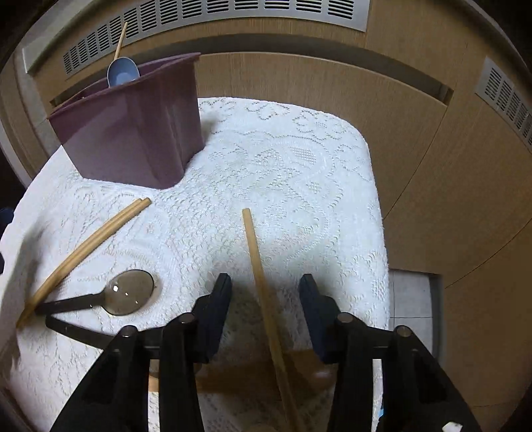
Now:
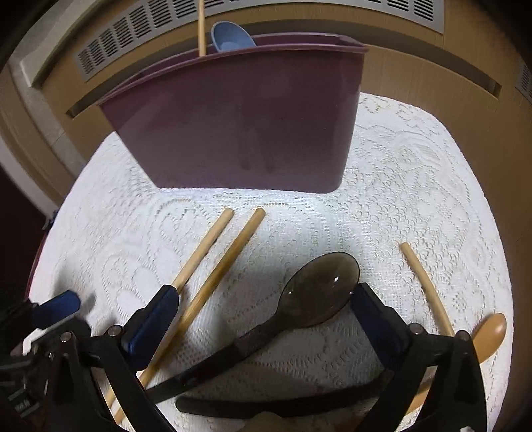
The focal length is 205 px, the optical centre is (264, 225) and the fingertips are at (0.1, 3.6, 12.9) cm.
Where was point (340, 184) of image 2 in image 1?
[177, 183]
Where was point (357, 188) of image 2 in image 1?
[186, 186]
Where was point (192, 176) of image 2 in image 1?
[100, 172]
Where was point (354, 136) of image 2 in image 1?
[223, 141]
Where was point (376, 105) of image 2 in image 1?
[272, 112]
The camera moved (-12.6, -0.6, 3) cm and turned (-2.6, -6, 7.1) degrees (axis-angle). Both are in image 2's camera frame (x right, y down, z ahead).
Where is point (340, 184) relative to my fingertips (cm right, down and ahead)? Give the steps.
Same point in image 1: (177, 183)
Lens distortion: too large to triangulate
Depth ≈ 14.9 cm
Right of the camera ≈ 5.9 cm
Down from the camera ≈ -3.1 cm
From the fingertips = (right, down, depth) − fingertips = (5.9, -3.1, 14.9) − (0.1, 3.6, 12.9) = (5.8, -6.7, 2.0) cm
Between the fingers? no
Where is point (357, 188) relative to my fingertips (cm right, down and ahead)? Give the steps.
Same point in image 1: (186, 186)
Lens distortion: too large to triangulate
Depth ≈ 14.5 cm
Right of the camera ≈ 7.1 cm
Down from the camera ≈ -2.8 cm
From the fingertips = (right, down, depth) − fingertips = (7.1, -2.8, 14.5) − (0.1, 3.6, 12.9) = (7.0, -6.4, 1.6) cm
Between the fingers? no
